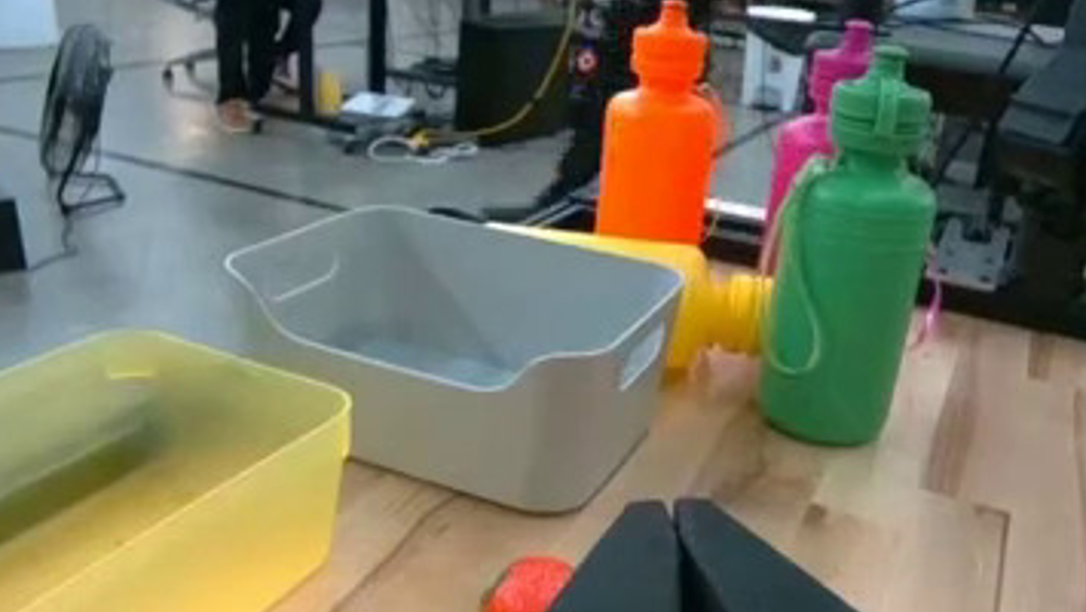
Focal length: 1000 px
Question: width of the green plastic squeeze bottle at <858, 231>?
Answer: About 69 mm across.

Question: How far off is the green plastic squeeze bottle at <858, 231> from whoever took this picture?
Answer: Looks like 468 mm.

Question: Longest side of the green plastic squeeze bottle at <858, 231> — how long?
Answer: Probably 195 mm.

